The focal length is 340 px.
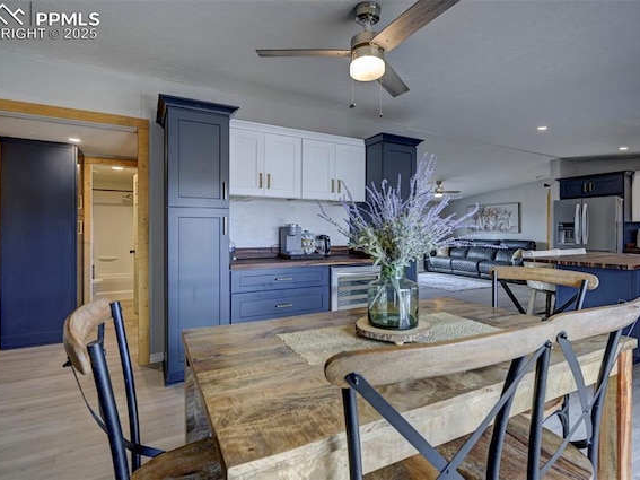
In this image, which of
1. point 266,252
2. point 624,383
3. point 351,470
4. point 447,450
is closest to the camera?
point 351,470

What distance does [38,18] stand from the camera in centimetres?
219

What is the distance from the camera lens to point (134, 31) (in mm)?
2288

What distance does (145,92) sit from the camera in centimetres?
299

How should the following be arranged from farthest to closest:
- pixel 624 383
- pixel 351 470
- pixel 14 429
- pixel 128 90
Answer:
pixel 128 90, pixel 14 429, pixel 624 383, pixel 351 470

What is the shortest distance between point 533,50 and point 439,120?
5.43 ft

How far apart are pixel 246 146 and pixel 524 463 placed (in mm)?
2920

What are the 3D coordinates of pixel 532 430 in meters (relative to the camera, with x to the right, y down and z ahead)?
(0.48, 0.43, 0.78)

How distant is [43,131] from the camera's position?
3235 millimetres

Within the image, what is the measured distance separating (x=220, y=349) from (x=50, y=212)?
350 cm

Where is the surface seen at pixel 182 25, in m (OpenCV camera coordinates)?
(-0.89, -1.38, 2.21)

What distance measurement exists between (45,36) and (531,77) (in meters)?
3.75

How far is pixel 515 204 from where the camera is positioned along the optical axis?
8.94 m

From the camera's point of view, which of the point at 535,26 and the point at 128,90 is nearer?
the point at 535,26

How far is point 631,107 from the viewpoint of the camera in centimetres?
361

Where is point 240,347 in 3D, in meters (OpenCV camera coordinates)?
(-0.28, 0.38, 1.20)

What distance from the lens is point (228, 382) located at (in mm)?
926

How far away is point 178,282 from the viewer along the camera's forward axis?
2.67 m

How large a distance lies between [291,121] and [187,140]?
4.71 feet

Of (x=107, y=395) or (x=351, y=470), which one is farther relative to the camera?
(x=107, y=395)

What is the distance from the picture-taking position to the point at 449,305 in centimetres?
182

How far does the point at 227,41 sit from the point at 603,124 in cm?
448

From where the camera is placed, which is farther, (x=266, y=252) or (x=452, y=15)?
(x=266, y=252)
